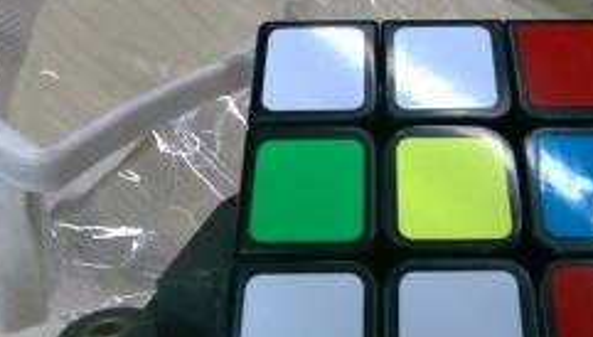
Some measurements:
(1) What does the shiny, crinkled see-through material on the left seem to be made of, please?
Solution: It seems to be made of thin plastic.
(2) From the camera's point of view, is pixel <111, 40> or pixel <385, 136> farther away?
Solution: Pixel <111, 40>
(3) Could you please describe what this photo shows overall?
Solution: A puzzle cube with white, green, yellow, blue and red squares on a black body is seen up close, partly cut off by the right and bottom edges. To its left are some shiny, crinkled clear plastic and a white strap-like strip. A dark part with a round hole shows at the lower left, probably belonging to the gripper.
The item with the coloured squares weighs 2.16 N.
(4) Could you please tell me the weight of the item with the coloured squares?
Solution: 2.16 N
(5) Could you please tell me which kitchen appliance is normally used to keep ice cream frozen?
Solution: A freezer
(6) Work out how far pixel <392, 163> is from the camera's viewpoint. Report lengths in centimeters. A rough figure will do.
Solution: About 8 centimetres
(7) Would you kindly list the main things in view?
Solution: Puzzle cube, clear plastic, white strap-like strip, dark gripper part
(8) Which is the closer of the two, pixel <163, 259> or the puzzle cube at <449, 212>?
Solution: The puzzle cube at <449, 212>
